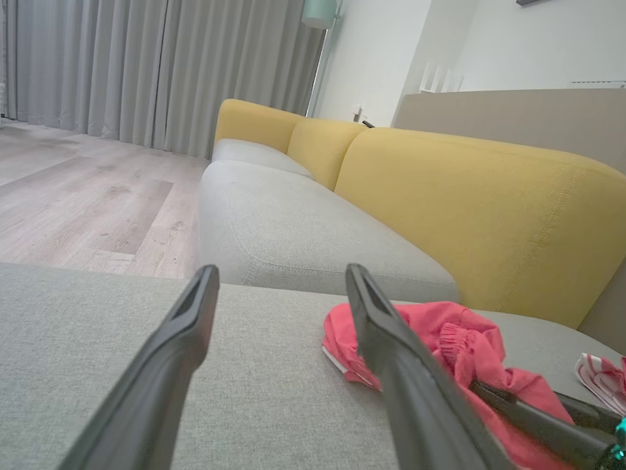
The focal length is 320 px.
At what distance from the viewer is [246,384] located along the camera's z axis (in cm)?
23.8

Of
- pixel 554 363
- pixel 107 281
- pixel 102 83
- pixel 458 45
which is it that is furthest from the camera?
pixel 102 83

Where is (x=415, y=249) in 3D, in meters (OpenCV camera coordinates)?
(0.275, 0.039, 0.893)

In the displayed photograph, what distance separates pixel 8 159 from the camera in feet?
5.49

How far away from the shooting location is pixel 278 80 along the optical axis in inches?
132.16

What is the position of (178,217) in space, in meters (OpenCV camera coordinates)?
(-0.690, -0.093, 1.583)

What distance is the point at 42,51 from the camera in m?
2.66

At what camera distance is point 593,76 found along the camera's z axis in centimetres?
121.4

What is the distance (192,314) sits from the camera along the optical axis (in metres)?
0.08

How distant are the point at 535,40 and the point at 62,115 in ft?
12.11

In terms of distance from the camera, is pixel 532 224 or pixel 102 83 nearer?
pixel 532 224

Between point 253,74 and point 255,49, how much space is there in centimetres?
22.5

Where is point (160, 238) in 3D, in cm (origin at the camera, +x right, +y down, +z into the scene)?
(-64.8, 1.5, 129.6)

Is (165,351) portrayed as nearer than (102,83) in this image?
Yes

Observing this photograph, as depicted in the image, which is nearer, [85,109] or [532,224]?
[532,224]

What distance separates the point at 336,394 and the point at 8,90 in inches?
158.69

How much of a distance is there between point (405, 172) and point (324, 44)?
2.78 meters

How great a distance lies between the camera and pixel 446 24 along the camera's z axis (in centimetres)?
179.2

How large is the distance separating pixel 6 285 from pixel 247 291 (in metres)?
0.24

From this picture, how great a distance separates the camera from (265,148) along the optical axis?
2.45m

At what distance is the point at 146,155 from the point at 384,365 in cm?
315.2

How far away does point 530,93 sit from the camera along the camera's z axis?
114.0 cm

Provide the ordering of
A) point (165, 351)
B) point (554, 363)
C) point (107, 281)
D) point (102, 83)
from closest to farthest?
point (165, 351) → point (107, 281) → point (554, 363) → point (102, 83)
